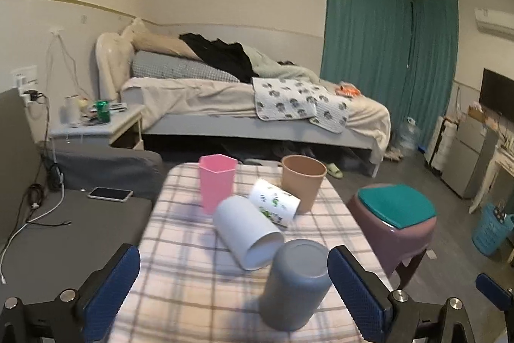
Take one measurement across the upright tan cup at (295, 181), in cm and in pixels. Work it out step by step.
Real span ≈ 7.5 cm
Edge pixels: (281, 176), (318, 191)
Span in pixels = √((318 − 281)² + (191 − 176)²) = 40 px
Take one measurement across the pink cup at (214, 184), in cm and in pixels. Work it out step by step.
Real span ≈ 5.8 cm
Edge pixels: (199, 185), (234, 183)
Span in pixels = √((234 − 199)² + (185 − 183)²) = 35 px
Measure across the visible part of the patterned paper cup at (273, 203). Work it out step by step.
Real span ≈ 8.5 cm
Edge pixels: (250, 190), (295, 215)
Span in pixels = √((295 − 250)² + (215 − 190)²) = 51 px
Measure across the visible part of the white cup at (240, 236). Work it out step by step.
Real span ≈ 6.9 cm
Edge pixels: (228, 249), (263, 214)
Span in pixels = √((263 − 228)² + (249 − 214)²) = 49 px
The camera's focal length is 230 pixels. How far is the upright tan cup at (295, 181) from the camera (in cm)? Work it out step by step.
Distance = focal length × real span ÷ span in pixels = 230 × 7.5 ÷ 40 = 43.1 cm
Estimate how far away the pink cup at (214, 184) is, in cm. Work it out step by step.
Distance = focal length × real span ÷ span in pixels = 230 × 5.8 ÷ 35 = 38.1 cm
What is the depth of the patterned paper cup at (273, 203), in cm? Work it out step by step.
Distance = focal length × real span ÷ span in pixels = 230 × 8.5 ÷ 51 = 38.3 cm
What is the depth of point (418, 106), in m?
2.507
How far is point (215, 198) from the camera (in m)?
0.396
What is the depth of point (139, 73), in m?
1.429
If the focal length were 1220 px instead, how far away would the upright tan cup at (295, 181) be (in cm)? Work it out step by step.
Distance = focal length × real span ÷ span in pixels = 1220 × 7.5 ÷ 40 = 228.8 cm
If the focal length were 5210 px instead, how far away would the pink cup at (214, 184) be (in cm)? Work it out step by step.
Distance = focal length × real span ÷ span in pixels = 5210 × 5.8 ÷ 35 = 863.4 cm
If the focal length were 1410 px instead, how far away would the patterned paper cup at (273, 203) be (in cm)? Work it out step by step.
Distance = focal length × real span ÷ span in pixels = 1410 × 8.5 ÷ 51 = 235.0 cm
